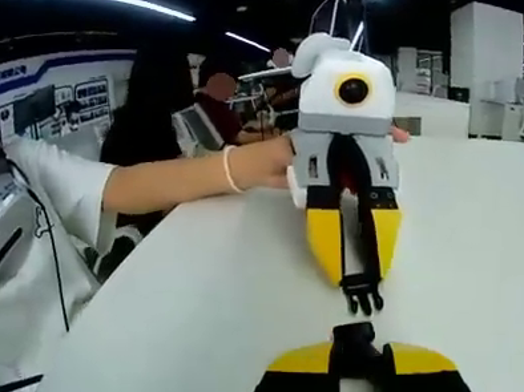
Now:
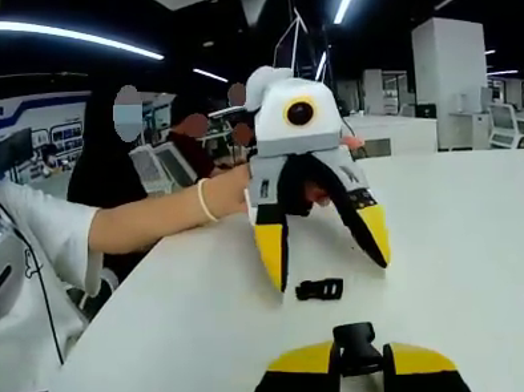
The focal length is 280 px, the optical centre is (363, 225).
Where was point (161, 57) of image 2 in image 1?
[192, 19]
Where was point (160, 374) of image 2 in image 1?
[171, 353]
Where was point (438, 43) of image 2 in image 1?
[476, 28]
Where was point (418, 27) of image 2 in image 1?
[457, 10]
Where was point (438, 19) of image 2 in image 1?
[478, 4]
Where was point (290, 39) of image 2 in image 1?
[328, 9]
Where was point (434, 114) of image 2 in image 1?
[466, 99]
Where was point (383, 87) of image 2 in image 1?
[417, 65]
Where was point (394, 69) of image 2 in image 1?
[429, 49]
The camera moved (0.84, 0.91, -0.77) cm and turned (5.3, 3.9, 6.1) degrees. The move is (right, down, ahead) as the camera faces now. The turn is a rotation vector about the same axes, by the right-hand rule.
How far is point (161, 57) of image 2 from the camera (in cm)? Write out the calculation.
Same point in image 1: (192, 19)
Lens distortion: too large to triangulate
Estimated depth ≈ 329.6 cm
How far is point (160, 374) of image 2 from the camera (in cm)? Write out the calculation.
Same point in image 1: (171, 353)
Lens distortion: too large to triangulate
Estimated depth ≈ 10.7 cm
